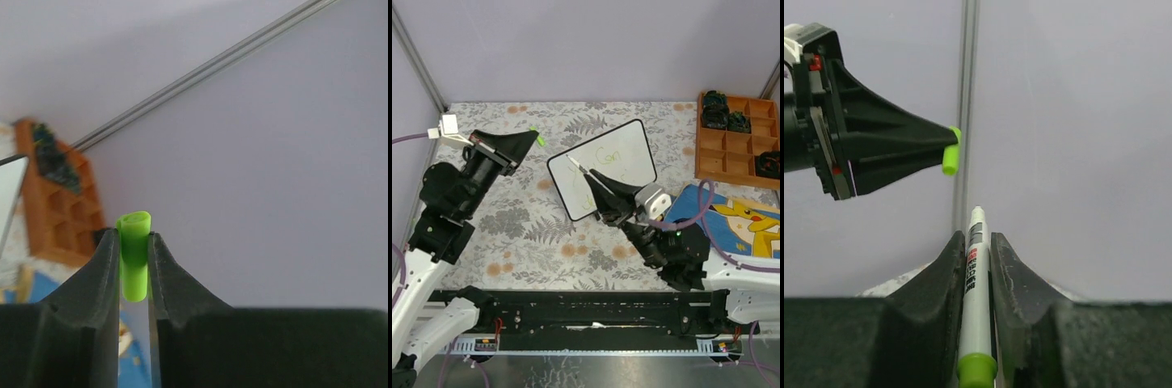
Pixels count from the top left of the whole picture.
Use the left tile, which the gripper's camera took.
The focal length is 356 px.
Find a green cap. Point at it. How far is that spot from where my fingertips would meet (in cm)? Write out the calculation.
Where the fingertips would meet: pixel (136, 238), depth ≈ 14.9 cm
Green cap: pixel (133, 260), depth ≈ 13.6 cm
Ahead = object depth - fingertip depth = 13.6 - 14.9 = -1.3 cm
Right of the fingertips ≈ -0.1 cm
Down from the fingertips ≈ 0.7 cm
Distance = √(ahead² + right² + down²) = √((-1.3)² + (-0.1)² + 0.7²) = 1.5 cm
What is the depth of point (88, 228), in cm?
88.1
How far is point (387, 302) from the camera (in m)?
0.705
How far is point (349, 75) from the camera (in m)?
0.802
